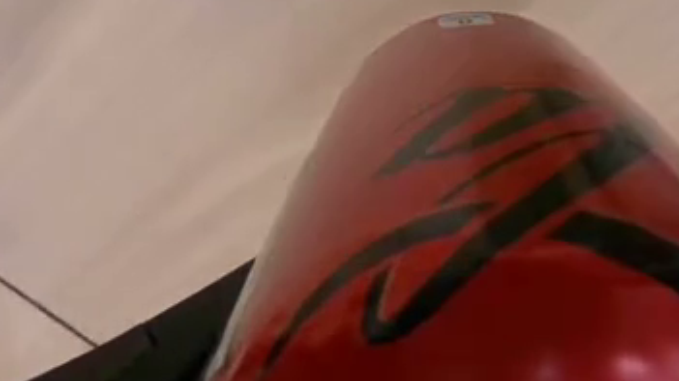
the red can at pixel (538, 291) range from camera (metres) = 0.049
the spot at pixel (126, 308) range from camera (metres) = 0.241
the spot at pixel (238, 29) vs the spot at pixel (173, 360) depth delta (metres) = 0.134
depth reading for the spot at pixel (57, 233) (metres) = 0.233
